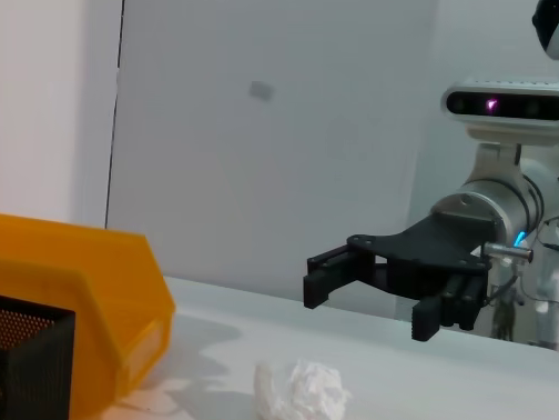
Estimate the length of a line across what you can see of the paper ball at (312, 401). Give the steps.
Real size ≈ 7.1 cm
Edges: (255, 405), (347, 399)
Size in pixels = √((347 - 255)² + (405 - 399)²) = 92 px
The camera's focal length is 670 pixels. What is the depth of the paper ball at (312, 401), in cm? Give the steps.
Depth = focal length · real size / size in pixels = 670 · 7.1 / 92 = 51.7 cm
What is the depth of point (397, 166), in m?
0.863
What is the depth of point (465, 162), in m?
2.500
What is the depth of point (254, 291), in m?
0.930
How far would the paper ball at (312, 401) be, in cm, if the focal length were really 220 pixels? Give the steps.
Depth = focal length · real size / size in pixels = 220 · 7.1 / 92 = 17.0 cm
